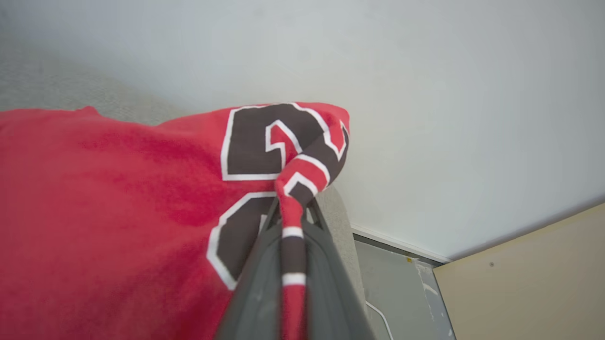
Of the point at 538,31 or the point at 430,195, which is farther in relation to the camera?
the point at 430,195

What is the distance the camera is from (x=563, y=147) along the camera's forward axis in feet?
1.515

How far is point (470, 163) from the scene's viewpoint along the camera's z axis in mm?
495

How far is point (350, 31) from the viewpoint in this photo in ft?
1.085

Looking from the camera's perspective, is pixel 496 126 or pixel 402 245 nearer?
pixel 496 126

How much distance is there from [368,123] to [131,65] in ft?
1.286

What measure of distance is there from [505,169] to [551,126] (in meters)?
0.117

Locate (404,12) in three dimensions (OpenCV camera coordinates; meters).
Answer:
(0.134, -0.208, 0.315)

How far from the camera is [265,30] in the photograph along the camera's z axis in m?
0.328

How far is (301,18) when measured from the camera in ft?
1.050

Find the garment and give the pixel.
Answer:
(117, 199)

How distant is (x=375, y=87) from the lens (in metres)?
0.384

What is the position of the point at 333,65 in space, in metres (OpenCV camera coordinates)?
(0.047, -0.156, 0.361)

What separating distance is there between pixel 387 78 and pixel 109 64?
42.5 cm

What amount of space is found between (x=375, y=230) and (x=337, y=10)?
0.557m

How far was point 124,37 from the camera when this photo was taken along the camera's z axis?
0.328 metres

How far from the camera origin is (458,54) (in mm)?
352

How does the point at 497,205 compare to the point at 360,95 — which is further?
the point at 497,205
